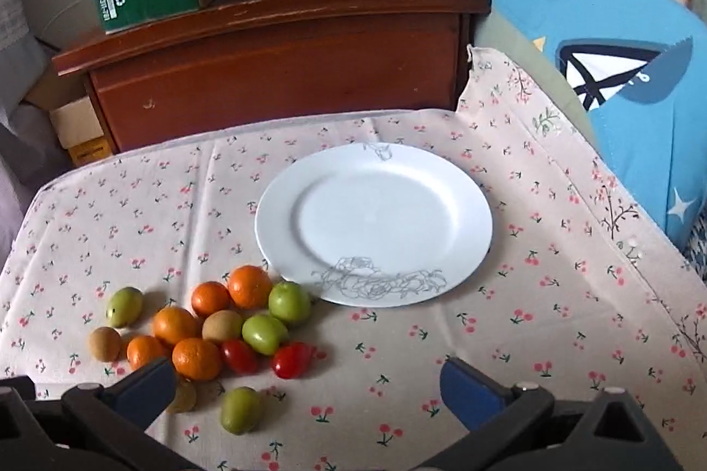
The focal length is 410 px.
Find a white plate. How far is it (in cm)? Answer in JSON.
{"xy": [372, 225], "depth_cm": 34.3}
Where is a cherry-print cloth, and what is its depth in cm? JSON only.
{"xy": [580, 299], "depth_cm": 26.7}
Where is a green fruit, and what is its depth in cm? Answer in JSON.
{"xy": [242, 404], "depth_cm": 23.3}
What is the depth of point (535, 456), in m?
0.06
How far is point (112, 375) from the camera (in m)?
0.27
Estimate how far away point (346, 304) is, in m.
0.28
